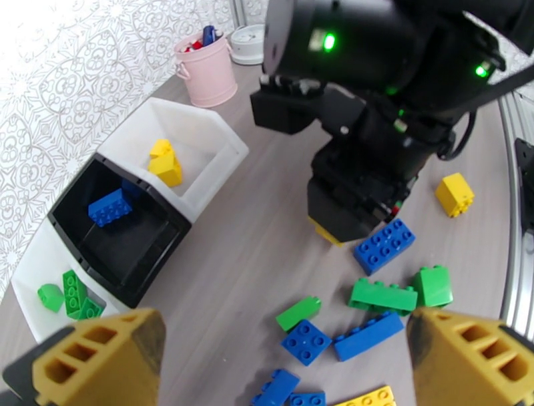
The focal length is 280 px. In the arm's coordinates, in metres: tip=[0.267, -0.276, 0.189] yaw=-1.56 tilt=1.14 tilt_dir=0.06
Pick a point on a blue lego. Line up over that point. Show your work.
Blue lego: pixel (305, 340)
Where the gripper would land: (301, 355)
Error right in the picture ≈ 0.003 m
Error up in the picture ≈ 0.013 m
Picture right, in the arm's axes = (cos(yaw), sin(yaw)) = (cos(-1.56), sin(-1.56)) = (0.011, -1.000)
Picture up, in the arm's axes = (-sin(yaw), cos(yaw)) = (1.000, 0.011)
Move = error right × picture right + error up × picture up = 0.003 × (0.011, -1.000) + 0.013 × (1.000, 0.011) = (0.013, -0.003) m
Goal = tip + move = (0.267, -0.276) + (0.013, -0.003) = (0.280, -0.279) m
Distance to move = √(0.013² + (-0.003)²) = 0.013 m
Lined up already (within 0.02 m)? 0.013 < 0.02, so yes
